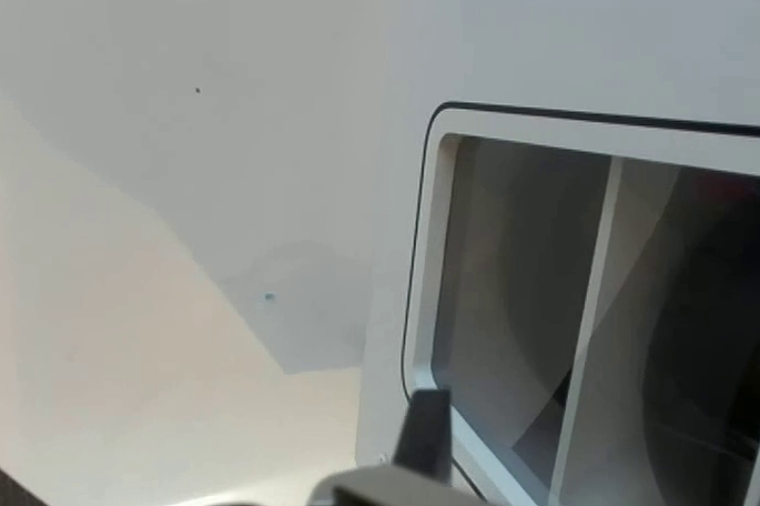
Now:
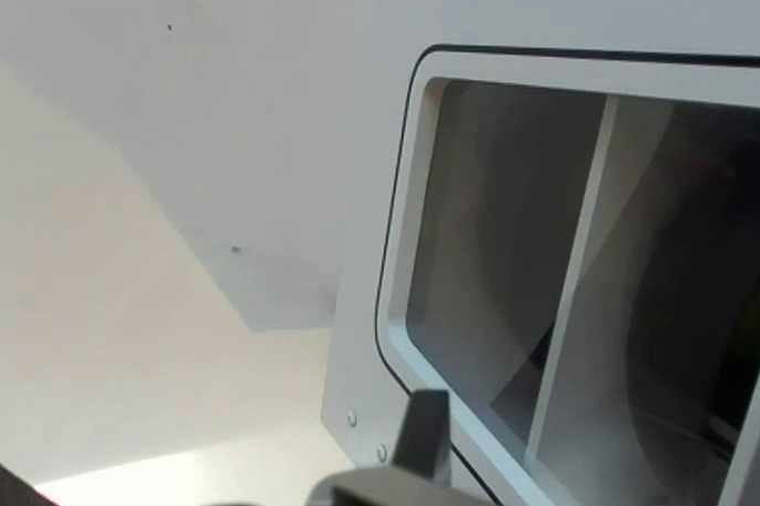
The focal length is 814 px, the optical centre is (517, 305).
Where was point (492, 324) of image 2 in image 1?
[516, 364]
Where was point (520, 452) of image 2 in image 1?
[543, 496]
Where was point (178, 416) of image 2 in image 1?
[218, 458]
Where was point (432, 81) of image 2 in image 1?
[446, 137]
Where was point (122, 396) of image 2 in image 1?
[165, 441]
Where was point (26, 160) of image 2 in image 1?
[68, 223]
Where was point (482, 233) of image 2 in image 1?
[503, 277]
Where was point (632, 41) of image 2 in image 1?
[632, 106]
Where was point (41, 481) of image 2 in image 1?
out of view
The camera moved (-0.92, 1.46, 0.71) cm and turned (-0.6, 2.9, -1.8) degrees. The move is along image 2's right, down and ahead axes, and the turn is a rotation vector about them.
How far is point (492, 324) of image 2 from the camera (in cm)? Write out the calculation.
Same point in image 1: (516, 364)
Lens distortion: small
Without the rotation = (516, 364) rotated by (0.6, -2.9, 1.8) degrees = (473, 355)
Disparity in y = 355 - 324 = 31 px
Pixels from centre = 355 - 305 = 50 px
Depth = (focal length * move down - pixels from centre * move ahead) / disparity = (814 * 1.46 - 50 * 0.71) / 31 = (1188.44 - 35.5) / 31 = 1152.94 / 31 = 37.2 cm
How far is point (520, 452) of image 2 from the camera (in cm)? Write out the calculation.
Same point in image 1: (543, 496)
Lens distortion: small
Without the rotation = (543, 496) rotated by (0.6, -2.9, 1.8) degrees = (496, 487)
Disparity in y = 487 - 452 = 35 px
Pixels from centre = 487 - 305 = 182 px
Depth = (focal length * move down - pixels from centre * move ahead) / disparity = (814 * 1.46 - 182 * 0.71) / 35 = (1188.44 - 129.22) / 35 = 1059.22 / 35 = 30.3 cm
